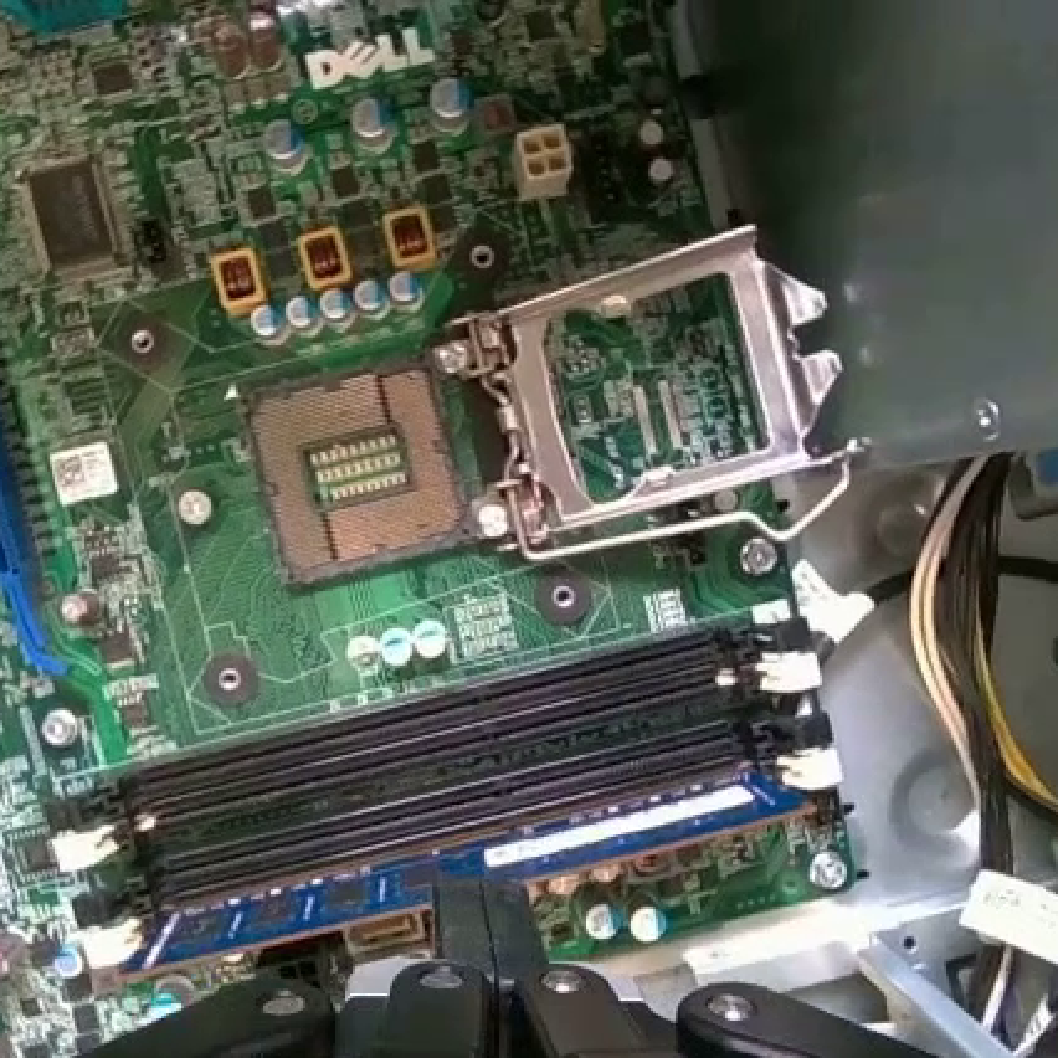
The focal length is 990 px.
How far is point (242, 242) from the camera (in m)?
0.210
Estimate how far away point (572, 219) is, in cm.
21.0
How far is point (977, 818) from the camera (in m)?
0.230
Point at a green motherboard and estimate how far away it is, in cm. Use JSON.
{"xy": [224, 212], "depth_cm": 20.9}
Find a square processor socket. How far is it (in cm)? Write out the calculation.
Location: (363, 495)
Edges: (263, 494), (446, 446)
Size in the image = sqrt((446 - 263)**2 + (494 - 446)**2) = 189 px
Real size ~ 4.0 cm
Depth = focal length * real size / size in the image = 990 * 4.0 / 189 = 21.0 cm
